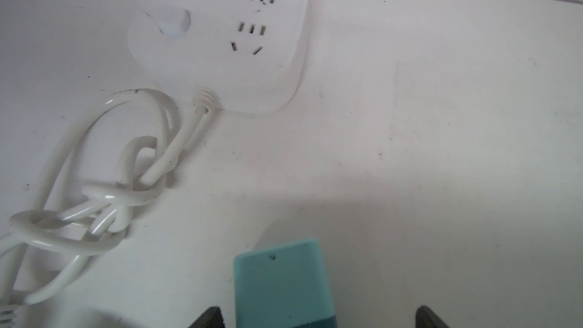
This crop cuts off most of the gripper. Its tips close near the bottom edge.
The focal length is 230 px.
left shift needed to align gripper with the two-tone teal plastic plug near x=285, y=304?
Yes
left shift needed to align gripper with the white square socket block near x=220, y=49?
Yes
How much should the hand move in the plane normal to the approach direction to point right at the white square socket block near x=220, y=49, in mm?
54 mm to the left, 94 mm up
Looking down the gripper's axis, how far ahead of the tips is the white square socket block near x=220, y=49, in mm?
Around 88 mm
